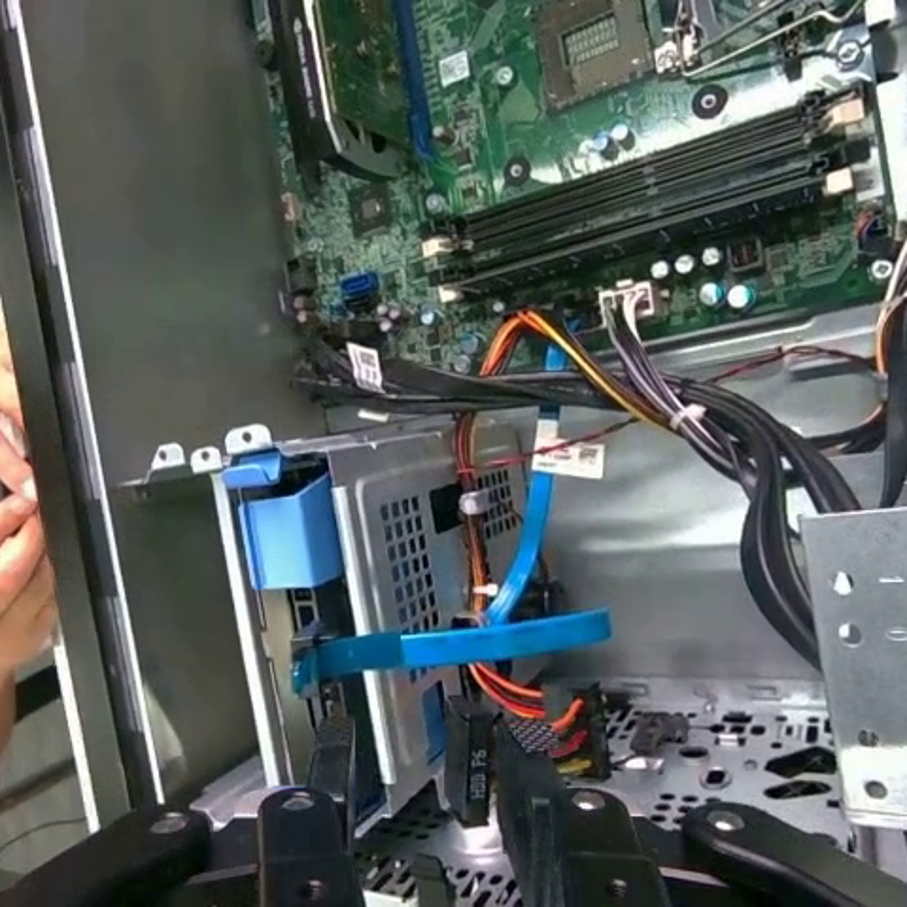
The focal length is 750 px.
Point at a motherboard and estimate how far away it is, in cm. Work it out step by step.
Position in the image: (492, 159)
Endpoints: (284, 186), (887, 186)
Span in pixels = 887 - 284 = 603 px
Actual span ≈ 25.2 cm
Depth = focal length · actual span / span in pixels = 750 · 25.2 / 603 = 31.3 cm
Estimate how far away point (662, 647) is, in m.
0.317
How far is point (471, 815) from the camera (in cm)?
15.2
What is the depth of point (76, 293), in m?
0.239
